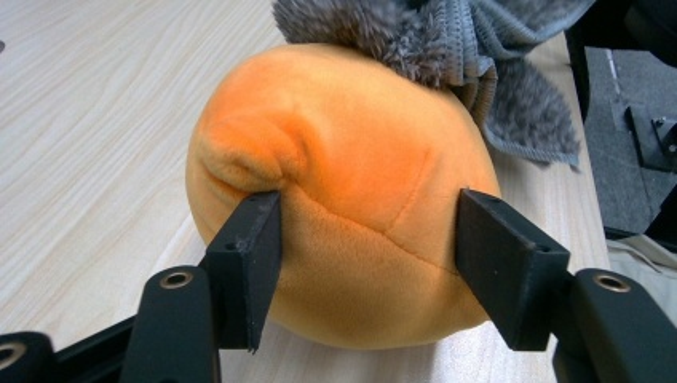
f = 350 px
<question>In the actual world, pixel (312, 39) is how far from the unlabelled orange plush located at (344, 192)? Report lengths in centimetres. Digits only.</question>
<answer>8.2</answer>
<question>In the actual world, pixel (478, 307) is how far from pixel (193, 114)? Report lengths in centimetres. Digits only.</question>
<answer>23.3</answer>
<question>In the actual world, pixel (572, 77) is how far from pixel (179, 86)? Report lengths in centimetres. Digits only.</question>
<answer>31.4</answer>
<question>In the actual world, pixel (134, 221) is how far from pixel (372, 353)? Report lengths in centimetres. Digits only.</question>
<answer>15.2</answer>
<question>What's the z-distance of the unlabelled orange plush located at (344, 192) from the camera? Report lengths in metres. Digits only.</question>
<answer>0.090</answer>
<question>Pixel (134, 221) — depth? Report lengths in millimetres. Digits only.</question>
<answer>200</answer>
